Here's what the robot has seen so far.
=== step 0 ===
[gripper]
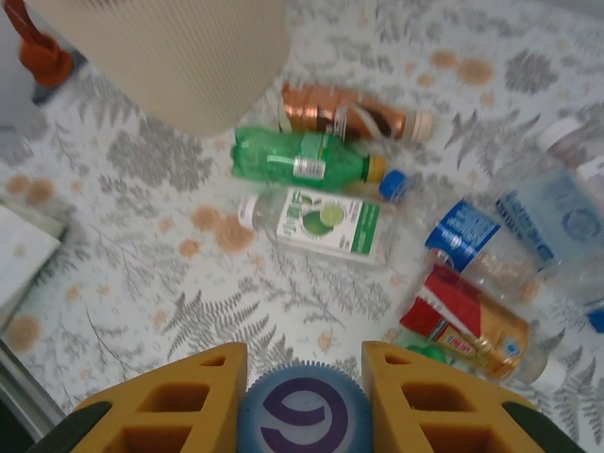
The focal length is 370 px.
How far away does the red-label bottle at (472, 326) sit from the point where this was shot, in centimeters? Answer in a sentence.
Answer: I'd say 29.1 centimeters.
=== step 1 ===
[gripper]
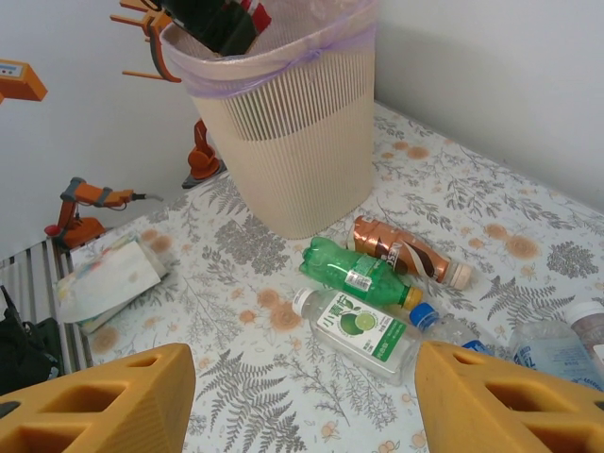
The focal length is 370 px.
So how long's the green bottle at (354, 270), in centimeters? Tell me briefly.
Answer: Roughly 15.1 centimeters at its longest.
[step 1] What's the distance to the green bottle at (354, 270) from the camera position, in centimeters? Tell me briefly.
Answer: Around 46.7 centimeters.
